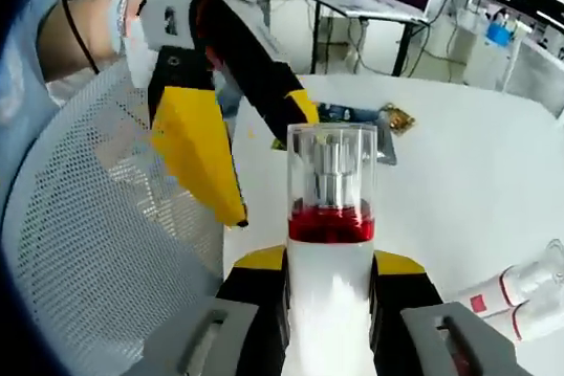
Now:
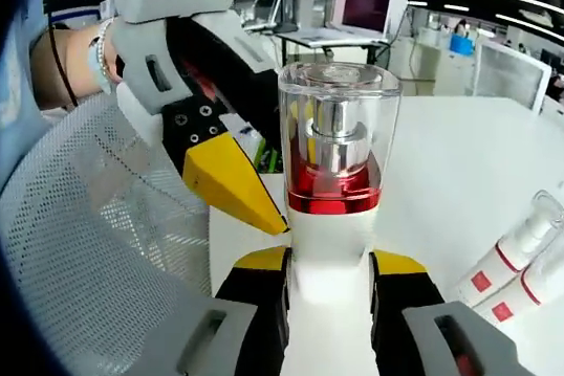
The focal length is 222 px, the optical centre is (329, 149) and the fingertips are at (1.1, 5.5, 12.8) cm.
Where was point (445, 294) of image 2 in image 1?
[443, 296]
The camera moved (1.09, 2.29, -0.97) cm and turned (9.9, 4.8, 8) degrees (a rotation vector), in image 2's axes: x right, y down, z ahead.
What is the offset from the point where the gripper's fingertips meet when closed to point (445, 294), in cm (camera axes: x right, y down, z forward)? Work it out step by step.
In image 1: (443, 296)
Lens distortion: too large to triangulate
Depth by eye: about 14.5 cm
Right of the camera: about 10.2 cm
Down from the camera: about 12.8 cm
Offset = (right, down, depth) - fingertips = (10.2, 12.8, 14.5) - (1.1, 5.5, 12.8) = (9.1, 7.3, 1.7) cm
Would the fingertips close on that exact spot? no
